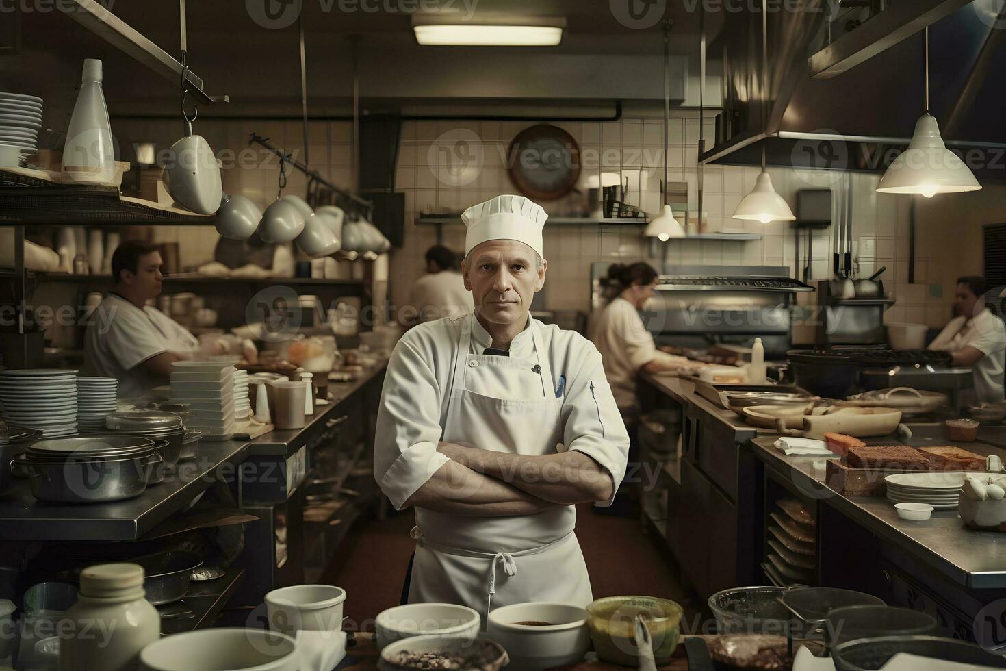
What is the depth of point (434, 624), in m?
1.50
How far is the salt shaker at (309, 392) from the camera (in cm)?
414.5
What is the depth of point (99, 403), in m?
3.23
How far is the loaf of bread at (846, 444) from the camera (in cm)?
307.6
